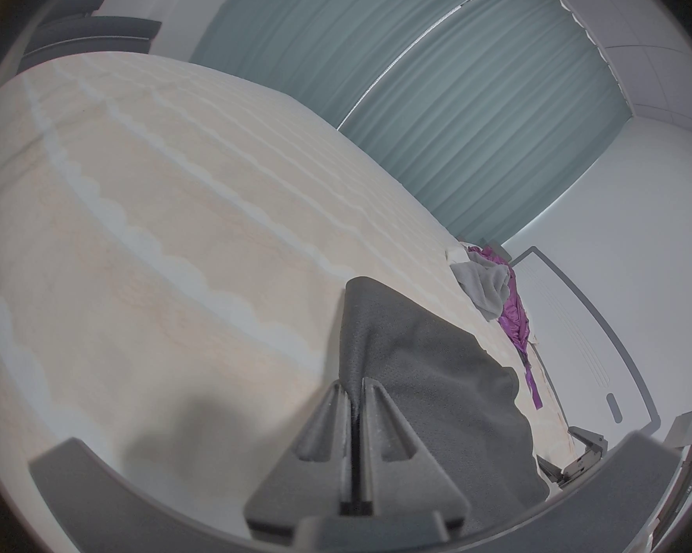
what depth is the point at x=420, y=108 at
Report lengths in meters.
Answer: 1.119 meters
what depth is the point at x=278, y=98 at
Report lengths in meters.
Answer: 0.616 meters
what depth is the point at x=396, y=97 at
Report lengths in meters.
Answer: 1.108 meters
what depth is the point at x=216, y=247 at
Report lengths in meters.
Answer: 0.100 meters
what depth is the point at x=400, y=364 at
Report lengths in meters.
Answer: 0.114 meters
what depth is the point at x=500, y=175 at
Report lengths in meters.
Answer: 1.243 meters
